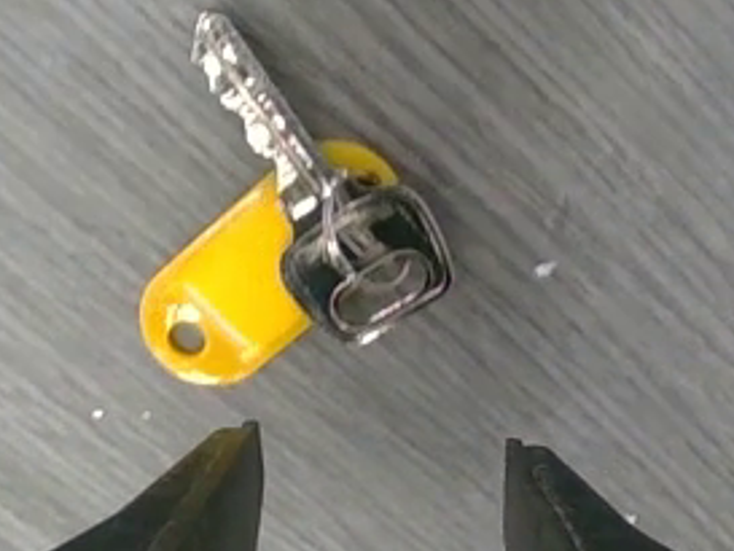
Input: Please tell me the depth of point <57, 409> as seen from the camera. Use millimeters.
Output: ~176 mm.
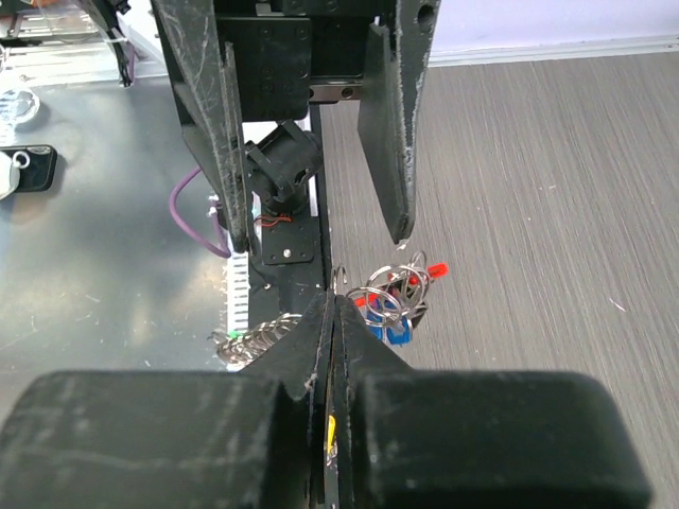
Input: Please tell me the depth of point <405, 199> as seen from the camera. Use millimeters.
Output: ~157 mm.
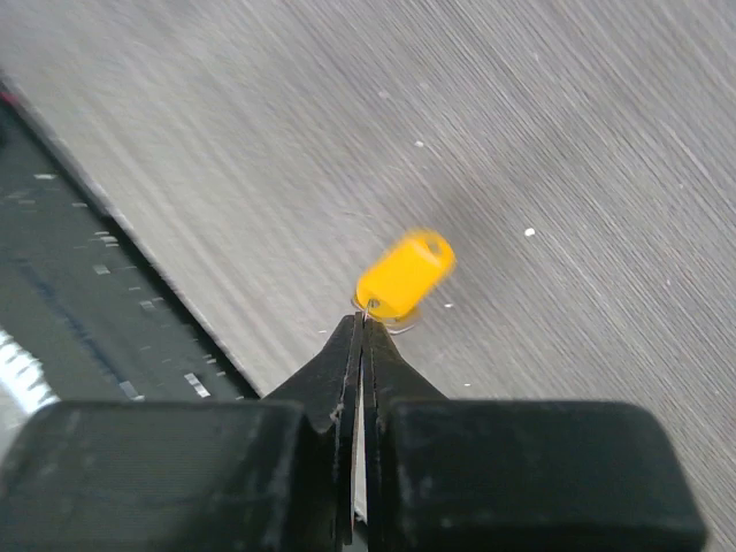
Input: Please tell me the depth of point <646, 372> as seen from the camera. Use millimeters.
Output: ~258 mm.
